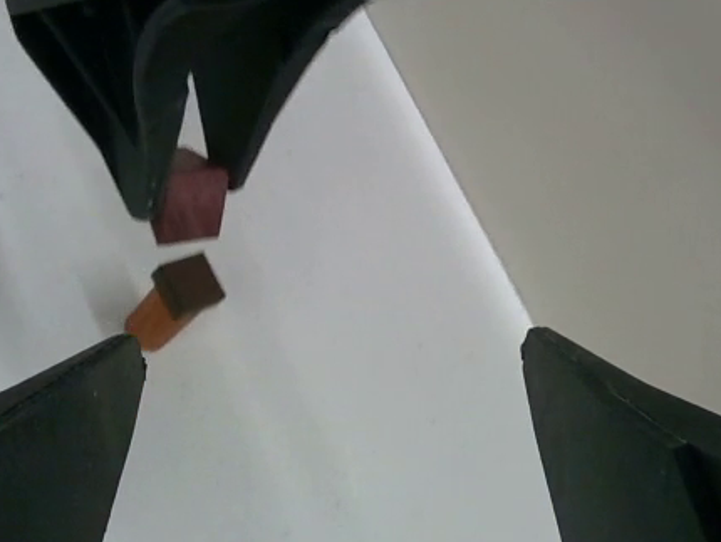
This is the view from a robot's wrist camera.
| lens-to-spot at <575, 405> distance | 115 millimetres |
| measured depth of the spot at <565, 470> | 122 millimetres |
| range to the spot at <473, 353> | 579 millimetres |
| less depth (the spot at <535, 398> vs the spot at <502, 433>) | the spot at <535, 398> |
